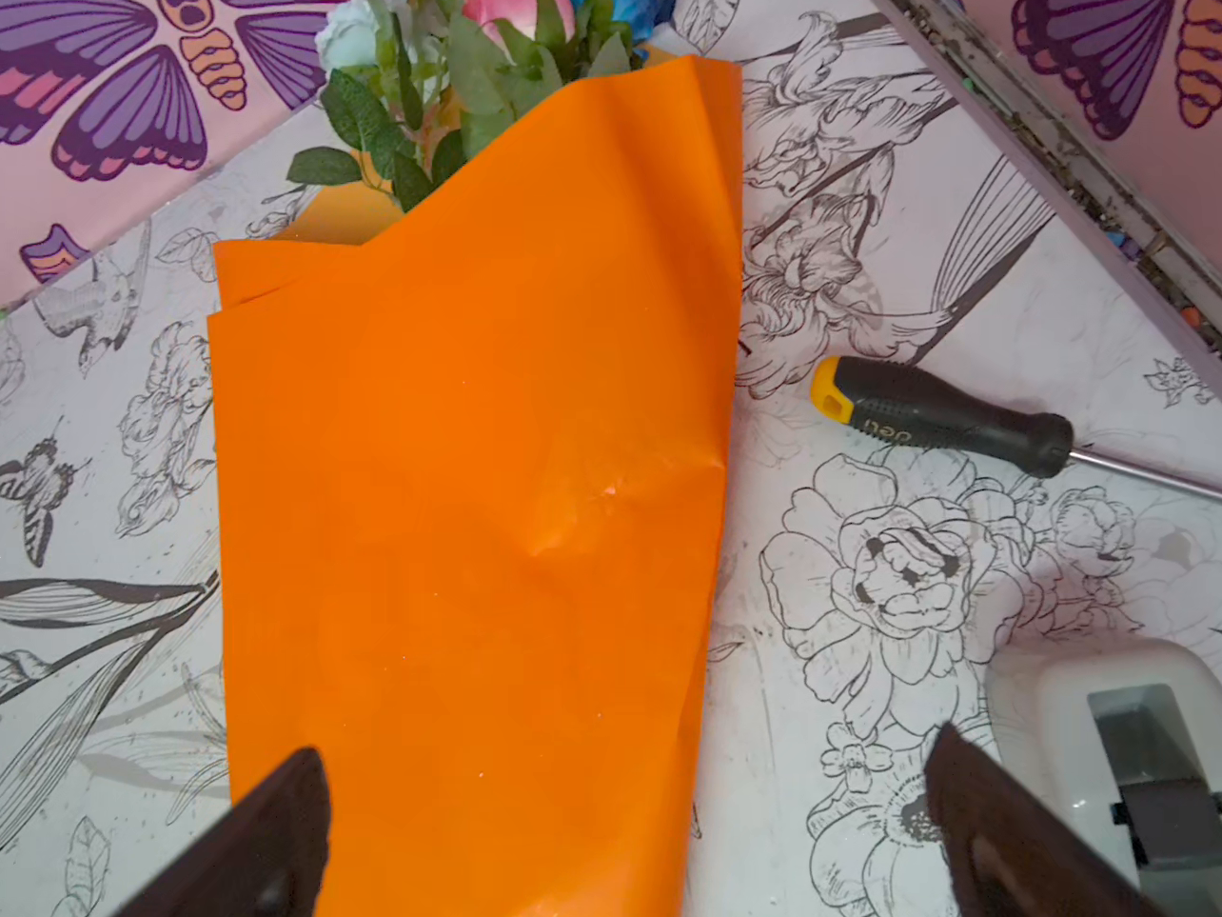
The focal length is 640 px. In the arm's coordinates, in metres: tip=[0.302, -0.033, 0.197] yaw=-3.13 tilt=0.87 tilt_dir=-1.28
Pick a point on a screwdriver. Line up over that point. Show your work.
Screwdriver: pixel (944, 419)
Where the gripper would land: (763, 714)
Gap right in the picture ≈ 0.081 m
Gap up in the picture ≈ 0.102 m
Picture right, in the arm's axes = (cos(yaw), sin(yaw)) = (cos(-3.13), sin(-3.13)) = (-1.000, -0.012)
Picture up, in the arm's axes = (-sin(yaw), cos(yaw)) = (0.012, -1.000)
Move = gap right × picture right + gap up × picture up = 0.081 × (-1.000, -0.012) + 0.102 × (0.012, -1.000) = (-0.080, -0.103) m
Target = tip + move = (0.302, -0.033) + (-0.080, -0.103) = (0.222, -0.136) m
Length of the move = √((-0.080)² + (-0.103)²) = 0.130 m
Lined up already (within 0.02 m)? 0.130 ≥ 0.02, so no
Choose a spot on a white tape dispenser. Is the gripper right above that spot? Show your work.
White tape dispenser: pixel (1156, 783)
Where the gripper would land: (763, 714)
Gap right in the picture ≈ 0.116 m
Gap up in the picture ≈ -0.013 m
Picture right, in the arm's axes = (cos(yaw), sin(yaw)) = (cos(-3.13), sin(-3.13)) = (-1.000, -0.012)
Picture up, in the arm's axes = (-sin(yaw), cos(yaw)) = (0.012, -1.000)
Move = gap right × picture right + gap up × picture up = 0.116 × (-1.000, -0.012) + (-0.013) × (0.012, -1.000) = (-0.116, 0.012) m
Target = tip + move = (0.302, -0.033) + (-0.116, 0.012) = (0.186, -0.021) m
Length of the move = √((-0.116)² + 0.012²) = 0.117 m
Lined up (within 0.02 m)? 0.117 ≥ 0.02, so no
